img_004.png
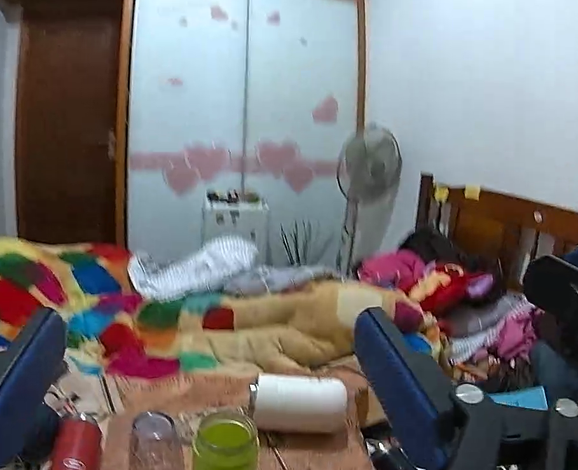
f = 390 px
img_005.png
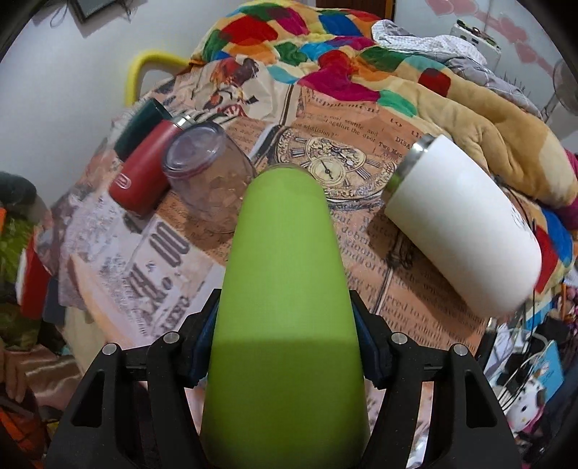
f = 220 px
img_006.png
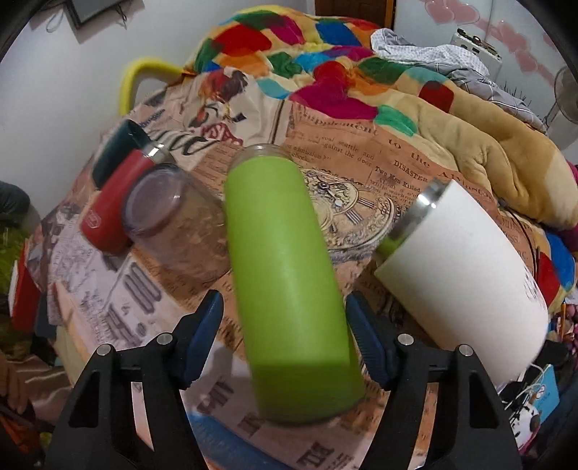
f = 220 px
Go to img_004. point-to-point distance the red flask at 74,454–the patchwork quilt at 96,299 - 74.5cm
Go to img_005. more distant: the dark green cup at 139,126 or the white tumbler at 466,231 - the dark green cup
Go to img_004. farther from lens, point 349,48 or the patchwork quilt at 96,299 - point 349,48
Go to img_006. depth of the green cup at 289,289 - 10.8cm
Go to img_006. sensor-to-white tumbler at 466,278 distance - 8.0cm
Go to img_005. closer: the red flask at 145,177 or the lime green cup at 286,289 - the lime green cup
